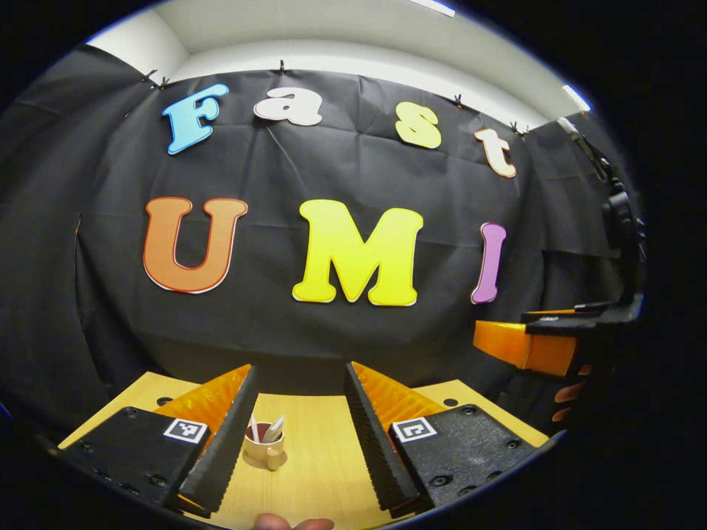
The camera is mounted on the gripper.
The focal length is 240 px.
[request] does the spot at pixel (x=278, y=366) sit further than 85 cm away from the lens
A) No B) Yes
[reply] A
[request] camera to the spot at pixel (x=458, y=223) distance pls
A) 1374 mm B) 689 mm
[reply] B
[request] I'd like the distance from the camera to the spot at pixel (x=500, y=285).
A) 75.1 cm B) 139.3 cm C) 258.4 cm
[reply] A
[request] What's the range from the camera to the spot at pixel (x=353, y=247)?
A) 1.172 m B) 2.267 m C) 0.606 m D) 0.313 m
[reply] C
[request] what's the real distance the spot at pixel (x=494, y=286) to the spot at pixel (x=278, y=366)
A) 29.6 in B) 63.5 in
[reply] A
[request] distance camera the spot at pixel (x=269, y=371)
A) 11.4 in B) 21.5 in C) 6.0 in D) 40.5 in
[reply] B
